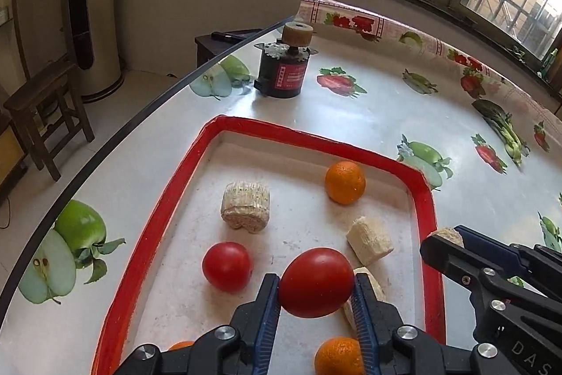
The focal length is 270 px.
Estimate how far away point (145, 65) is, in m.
1.46
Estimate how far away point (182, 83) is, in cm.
26.2
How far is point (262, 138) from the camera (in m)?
0.24
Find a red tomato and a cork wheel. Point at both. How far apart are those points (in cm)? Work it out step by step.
Red tomato: pixel (316, 282), depth ≈ 10.5 cm
Cork wheel: pixel (297, 34), depth ≈ 25.3 cm
Offset across the image ≈ 22.3 cm
Depth offset = 25.3 - 10.5 = 14.8 cm
Straight-line distance = √(offset across the image² + depth offset²) = √(22.3² + 14.8²) = 26.8 cm
